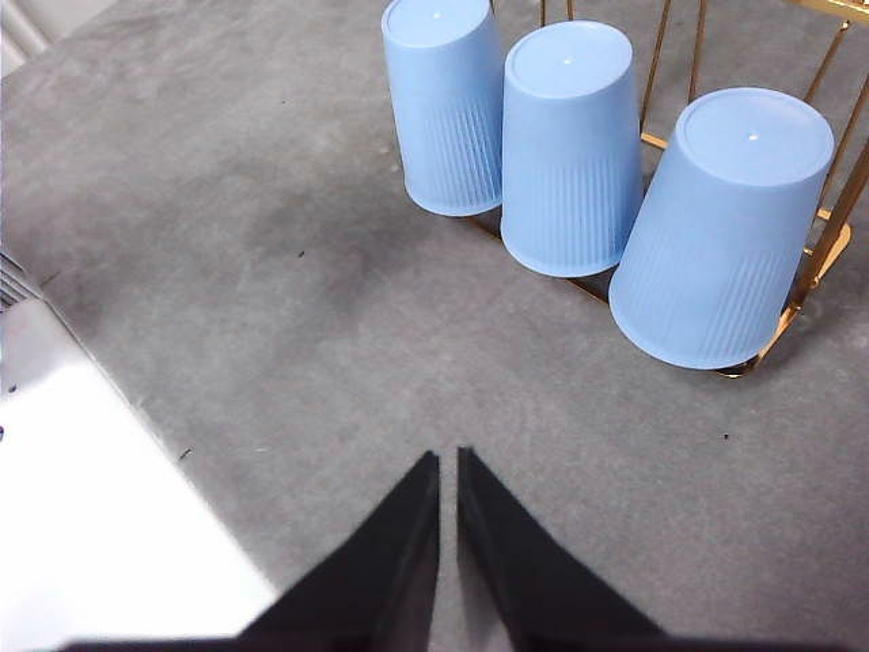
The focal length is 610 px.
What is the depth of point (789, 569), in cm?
28.2
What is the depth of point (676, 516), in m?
0.304
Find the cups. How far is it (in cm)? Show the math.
Position in the image: (566, 144)
Edges: (503, 149), (640, 149)
Size in the image = 640 - 503 = 137 px
Real size ≈ 6.5 cm
Distance from the camera = focal length × real size / size in the image = 610 × 6.5 / 137 = 28.9 cm
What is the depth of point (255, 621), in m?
0.070
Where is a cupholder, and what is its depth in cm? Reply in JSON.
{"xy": [823, 251], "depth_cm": 30.4}
